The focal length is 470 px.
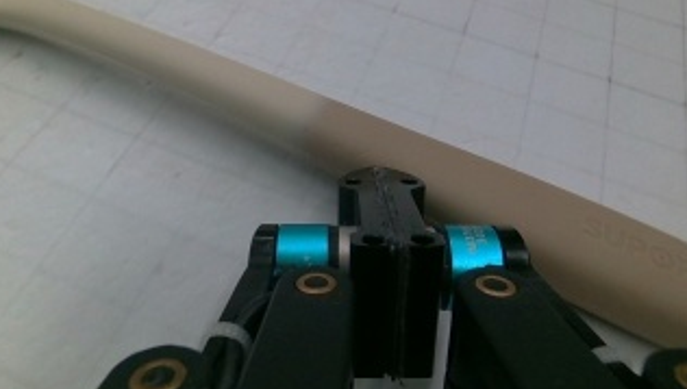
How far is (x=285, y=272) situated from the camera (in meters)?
0.07

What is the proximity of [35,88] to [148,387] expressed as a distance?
111 mm

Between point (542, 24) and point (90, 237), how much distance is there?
153 millimetres

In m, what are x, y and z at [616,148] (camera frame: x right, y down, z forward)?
(0.078, -0.013, 0.137)

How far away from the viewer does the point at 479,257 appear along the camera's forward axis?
0.08 meters

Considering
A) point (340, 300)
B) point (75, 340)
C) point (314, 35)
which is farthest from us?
point (314, 35)

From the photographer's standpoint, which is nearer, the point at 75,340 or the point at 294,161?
the point at 75,340

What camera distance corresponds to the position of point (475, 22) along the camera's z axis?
0.16 meters

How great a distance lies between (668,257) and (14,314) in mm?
135

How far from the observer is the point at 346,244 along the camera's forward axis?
7.6 centimetres

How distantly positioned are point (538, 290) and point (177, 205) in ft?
0.27

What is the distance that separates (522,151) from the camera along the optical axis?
0.435 feet

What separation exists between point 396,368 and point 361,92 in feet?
0.28

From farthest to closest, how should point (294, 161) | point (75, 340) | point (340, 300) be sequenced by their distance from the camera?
point (294, 161) > point (75, 340) > point (340, 300)

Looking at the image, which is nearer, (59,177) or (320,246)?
(320,246)

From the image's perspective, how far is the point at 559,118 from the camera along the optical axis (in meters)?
0.14

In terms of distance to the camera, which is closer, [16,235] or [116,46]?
[16,235]

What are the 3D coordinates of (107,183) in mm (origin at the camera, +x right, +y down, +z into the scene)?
(-58, -3, 115)

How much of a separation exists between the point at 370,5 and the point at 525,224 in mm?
96

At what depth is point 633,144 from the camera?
13.8 centimetres

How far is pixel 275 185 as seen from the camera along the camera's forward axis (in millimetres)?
119

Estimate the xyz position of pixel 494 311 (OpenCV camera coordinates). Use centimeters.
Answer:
(2.0, 1.5, 6.3)

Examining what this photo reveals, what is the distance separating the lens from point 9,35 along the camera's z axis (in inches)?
5.35
